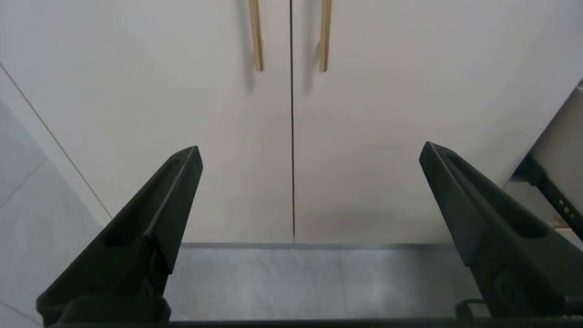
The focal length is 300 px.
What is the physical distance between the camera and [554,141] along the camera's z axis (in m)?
0.47

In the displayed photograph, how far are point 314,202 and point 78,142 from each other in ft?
1.37

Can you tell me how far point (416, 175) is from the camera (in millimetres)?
521

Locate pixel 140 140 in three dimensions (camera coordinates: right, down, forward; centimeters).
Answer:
(-23.8, -4.0, 46.5)

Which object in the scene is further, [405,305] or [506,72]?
[405,305]

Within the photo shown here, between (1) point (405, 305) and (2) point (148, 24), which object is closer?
(2) point (148, 24)

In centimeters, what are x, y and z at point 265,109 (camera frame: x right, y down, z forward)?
(-3.6, -8.1, 42.2)

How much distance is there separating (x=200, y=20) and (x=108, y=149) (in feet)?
0.92

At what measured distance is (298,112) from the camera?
1.398 ft

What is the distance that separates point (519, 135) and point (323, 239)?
0.41m

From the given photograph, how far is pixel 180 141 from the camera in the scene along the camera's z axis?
466 mm

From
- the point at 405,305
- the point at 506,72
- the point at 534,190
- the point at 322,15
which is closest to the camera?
the point at 322,15

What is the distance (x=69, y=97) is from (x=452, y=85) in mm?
530

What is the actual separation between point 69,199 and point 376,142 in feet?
1.89

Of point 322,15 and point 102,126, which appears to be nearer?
point 322,15

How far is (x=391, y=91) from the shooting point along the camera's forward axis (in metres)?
0.40

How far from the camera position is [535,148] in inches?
20.20

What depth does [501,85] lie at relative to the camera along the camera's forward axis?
396 mm

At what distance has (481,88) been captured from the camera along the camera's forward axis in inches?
15.76

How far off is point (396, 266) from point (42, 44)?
808mm

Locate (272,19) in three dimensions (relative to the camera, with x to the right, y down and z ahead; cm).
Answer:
(-2.1, -16.7, 33.5)

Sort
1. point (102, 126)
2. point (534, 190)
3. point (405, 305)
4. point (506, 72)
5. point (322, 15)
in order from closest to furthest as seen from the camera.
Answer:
point (322, 15) → point (506, 72) → point (102, 126) → point (534, 190) → point (405, 305)

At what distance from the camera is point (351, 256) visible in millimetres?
772
